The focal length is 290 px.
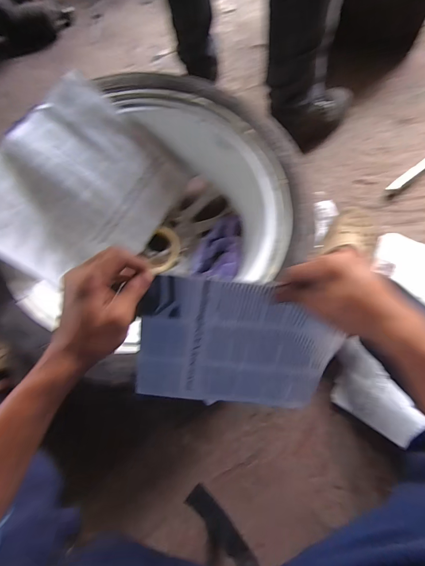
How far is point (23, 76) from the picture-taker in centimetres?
106.2

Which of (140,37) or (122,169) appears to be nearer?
(122,169)

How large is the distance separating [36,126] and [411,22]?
1158mm

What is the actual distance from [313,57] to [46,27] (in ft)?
3.613

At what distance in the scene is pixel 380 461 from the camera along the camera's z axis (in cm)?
51.9

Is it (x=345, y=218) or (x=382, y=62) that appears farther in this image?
(x=382, y=62)

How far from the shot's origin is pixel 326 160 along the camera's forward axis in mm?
779

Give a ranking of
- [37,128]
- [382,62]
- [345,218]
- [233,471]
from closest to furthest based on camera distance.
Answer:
[37,128] → [233,471] → [345,218] → [382,62]

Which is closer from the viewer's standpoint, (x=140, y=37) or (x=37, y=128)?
(x=37, y=128)

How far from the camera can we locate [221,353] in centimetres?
34.4

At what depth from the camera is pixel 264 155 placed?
512mm

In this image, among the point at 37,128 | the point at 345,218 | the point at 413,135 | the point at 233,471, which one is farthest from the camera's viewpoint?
the point at 413,135

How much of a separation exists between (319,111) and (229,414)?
763 millimetres

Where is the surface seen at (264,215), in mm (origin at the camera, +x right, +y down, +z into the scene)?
(89, -116, 498)

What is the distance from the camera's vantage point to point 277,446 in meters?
0.539

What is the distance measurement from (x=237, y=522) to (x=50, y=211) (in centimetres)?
61.4

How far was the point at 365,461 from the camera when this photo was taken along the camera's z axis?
0.522 metres

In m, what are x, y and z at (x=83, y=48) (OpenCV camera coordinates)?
(-0.480, -0.871, 1.059)

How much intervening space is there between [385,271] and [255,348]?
46.0 cm

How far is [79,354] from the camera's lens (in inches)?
9.35

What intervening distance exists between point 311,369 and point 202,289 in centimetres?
17.5

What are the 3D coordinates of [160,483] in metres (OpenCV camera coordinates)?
(-0.096, 0.367, 0.549)

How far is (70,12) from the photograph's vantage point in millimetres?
1157
